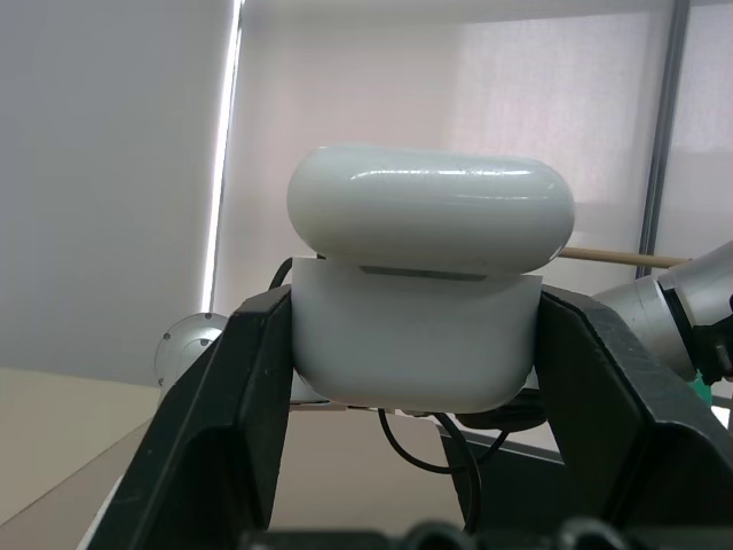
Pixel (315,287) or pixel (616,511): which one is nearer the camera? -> pixel (616,511)
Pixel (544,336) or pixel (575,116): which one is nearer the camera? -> pixel (544,336)
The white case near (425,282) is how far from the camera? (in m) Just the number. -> 0.089
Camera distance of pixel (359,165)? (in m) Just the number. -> 0.075
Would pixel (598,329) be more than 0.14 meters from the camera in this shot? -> no
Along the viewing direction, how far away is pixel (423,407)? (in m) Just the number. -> 0.093
